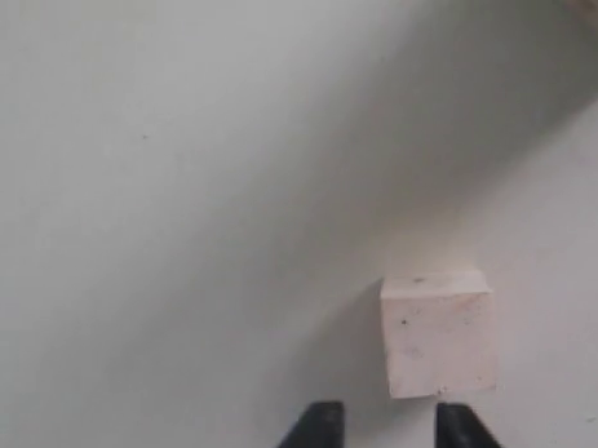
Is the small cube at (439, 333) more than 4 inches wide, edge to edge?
Nope

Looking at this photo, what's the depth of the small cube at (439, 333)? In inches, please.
9.0 inches

